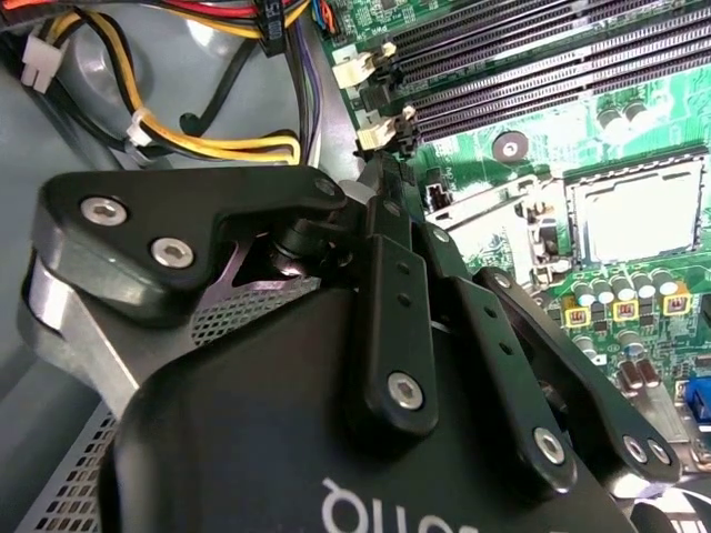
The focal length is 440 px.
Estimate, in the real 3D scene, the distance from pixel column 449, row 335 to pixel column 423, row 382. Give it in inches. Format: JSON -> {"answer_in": 1.2}
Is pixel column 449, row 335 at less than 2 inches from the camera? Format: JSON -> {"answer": false}
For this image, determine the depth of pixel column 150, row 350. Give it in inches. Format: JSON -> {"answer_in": 2.7}
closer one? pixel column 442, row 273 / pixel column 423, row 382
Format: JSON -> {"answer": "pixel column 423, row 382"}
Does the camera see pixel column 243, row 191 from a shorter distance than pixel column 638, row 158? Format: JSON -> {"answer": true}
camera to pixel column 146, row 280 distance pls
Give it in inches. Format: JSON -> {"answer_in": 2.6}
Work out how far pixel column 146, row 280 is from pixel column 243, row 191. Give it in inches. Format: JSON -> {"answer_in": 1.4}
